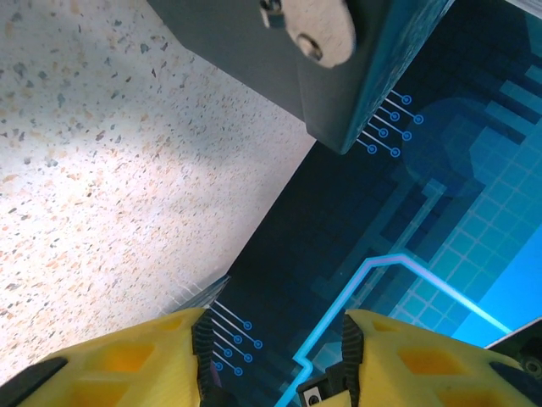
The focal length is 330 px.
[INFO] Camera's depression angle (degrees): 8
